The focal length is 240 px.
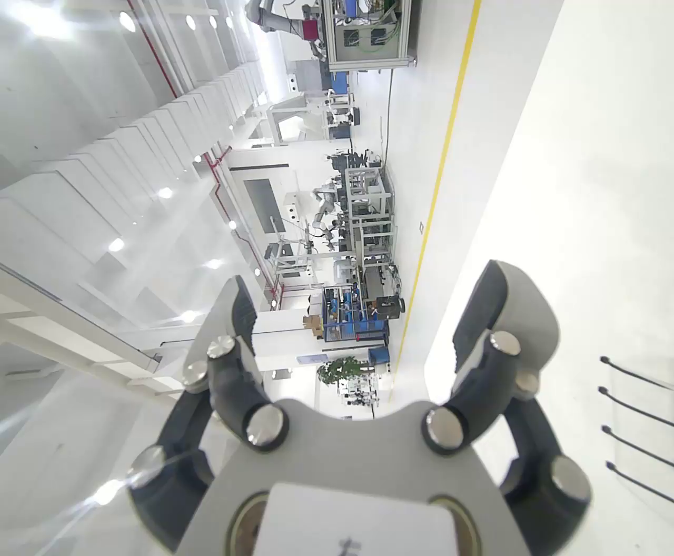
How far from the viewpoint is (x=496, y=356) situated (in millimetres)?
70

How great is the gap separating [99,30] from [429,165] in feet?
15.766

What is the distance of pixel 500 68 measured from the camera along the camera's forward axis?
1.276 m

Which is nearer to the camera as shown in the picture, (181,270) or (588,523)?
(588,523)

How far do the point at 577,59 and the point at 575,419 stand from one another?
0.363 m

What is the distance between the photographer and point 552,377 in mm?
281

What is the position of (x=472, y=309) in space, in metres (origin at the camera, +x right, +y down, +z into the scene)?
(0.046, 0.020, 0.095)

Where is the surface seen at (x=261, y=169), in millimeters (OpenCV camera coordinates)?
(-2499, -2376, 6124)

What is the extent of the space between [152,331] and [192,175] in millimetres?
3321

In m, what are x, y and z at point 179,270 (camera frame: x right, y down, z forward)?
(-3.963, 0.231, 5.211)

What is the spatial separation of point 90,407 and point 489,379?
631.7cm

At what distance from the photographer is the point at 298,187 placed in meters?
6.270

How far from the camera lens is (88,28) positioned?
9.839 ft

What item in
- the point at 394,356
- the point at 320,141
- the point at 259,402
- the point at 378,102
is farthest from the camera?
the point at 320,141

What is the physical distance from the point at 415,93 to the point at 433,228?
58.29 inches

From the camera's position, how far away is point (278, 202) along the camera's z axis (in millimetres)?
6342

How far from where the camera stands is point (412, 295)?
3404 mm

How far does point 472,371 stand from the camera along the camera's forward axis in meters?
0.070

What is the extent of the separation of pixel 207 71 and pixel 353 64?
157.96 inches

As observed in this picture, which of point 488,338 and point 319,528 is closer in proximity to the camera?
point 319,528

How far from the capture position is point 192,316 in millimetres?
5283

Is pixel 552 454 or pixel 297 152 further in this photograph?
pixel 297 152

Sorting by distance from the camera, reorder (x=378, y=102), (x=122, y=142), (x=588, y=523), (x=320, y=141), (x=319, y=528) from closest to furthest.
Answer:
1. (x=319, y=528)
2. (x=588, y=523)
3. (x=122, y=142)
4. (x=378, y=102)
5. (x=320, y=141)
